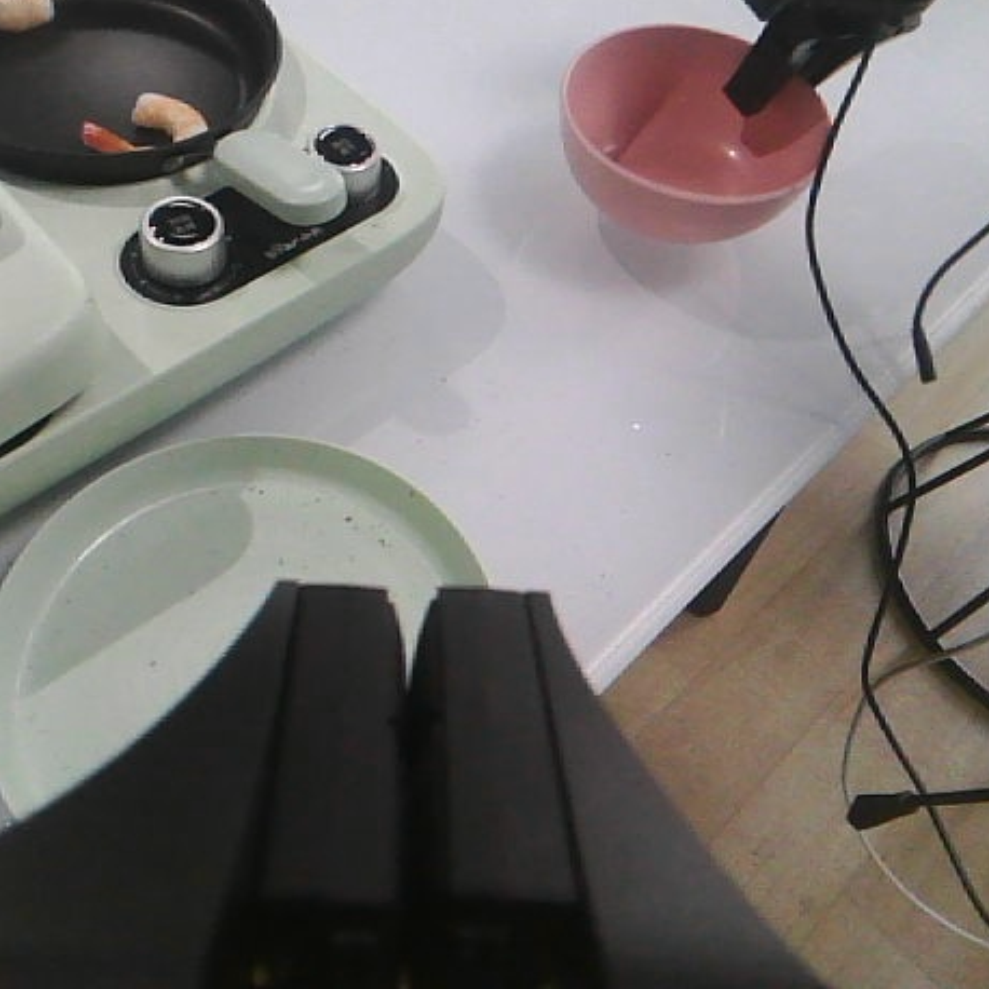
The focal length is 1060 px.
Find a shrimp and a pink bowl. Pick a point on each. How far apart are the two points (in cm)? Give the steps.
Shrimp: pixel (180, 119), depth ≈ 48.2 cm
Pink bowl: pixel (664, 156), depth ≈ 58.4 cm
Offset in the image plane ≈ 24.3 cm
Depth offset = 58.4 - 48.2 = 10.2 cm
Straight-line distance = √(offset in the image plane² + depth offset²) = √(24.3² + 10.2²) = 26.4 cm
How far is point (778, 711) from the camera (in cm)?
124.6
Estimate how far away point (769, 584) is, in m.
1.35
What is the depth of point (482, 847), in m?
0.07
